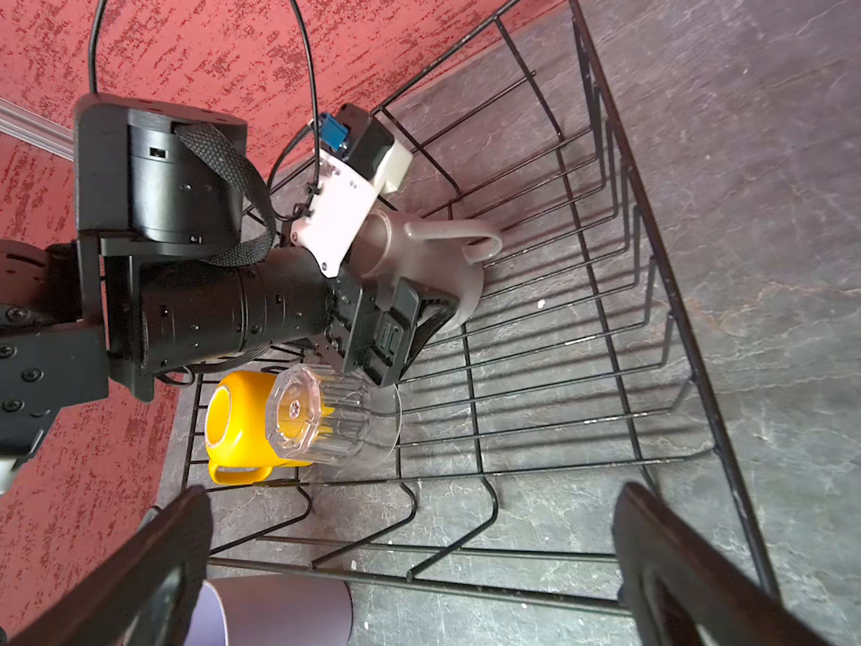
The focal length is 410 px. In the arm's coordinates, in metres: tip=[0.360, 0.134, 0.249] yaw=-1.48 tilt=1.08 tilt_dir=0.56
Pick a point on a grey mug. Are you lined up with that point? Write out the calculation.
Grey mug: at (426, 255)
Where the gripper would land if lowered straight down: (656, 498)
Gap right in the picture ≈ -0.092 m
Gap up in the picture ≈ 0.145 m
Picture right, in the arm's axes = (cos(yaw), sin(yaw)) = (cos(-1.48), sin(-1.48)) = (0.091, -0.996)
Picture up, in the arm's axes = (-sin(yaw), cos(yaw)) = (0.996, 0.091)
Move = gap right × picture right + gap up × picture up = -0.092 × (0.091, -0.996) + 0.145 × (0.996, 0.091) = (0.136, 0.105) m
Target = tip + move = (0.360, 0.134) + (0.136, 0.105) = (0.496, 0.239) m
Distance to move = √(0.136² + 0.105²) = 0.172 m
Lined up (within 0.02 m)? 0.172 ≥ 0.02, so no
